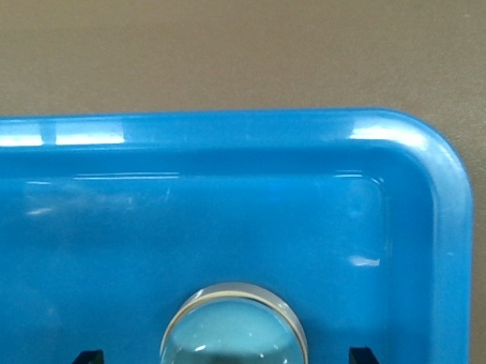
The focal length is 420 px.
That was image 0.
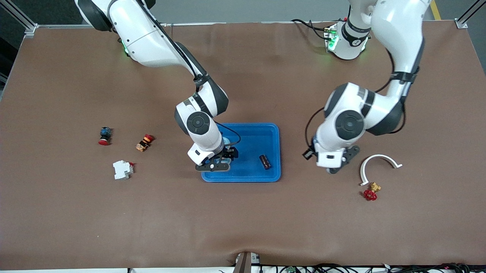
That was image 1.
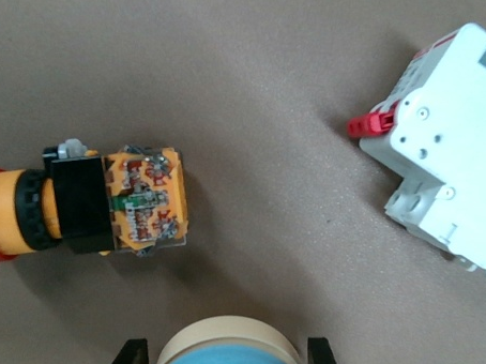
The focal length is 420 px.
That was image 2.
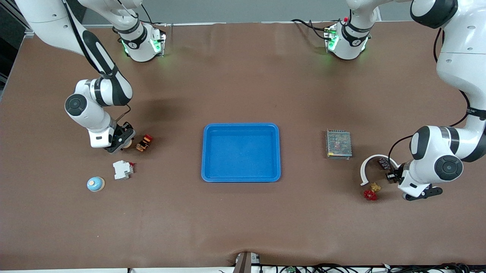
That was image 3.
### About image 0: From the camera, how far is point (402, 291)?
0.166 m, roughly.

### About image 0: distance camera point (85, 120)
Maybe 0.157 m.

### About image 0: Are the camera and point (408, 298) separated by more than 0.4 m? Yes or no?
No

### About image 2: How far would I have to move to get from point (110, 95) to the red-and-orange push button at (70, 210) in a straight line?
roughly 0.050 m

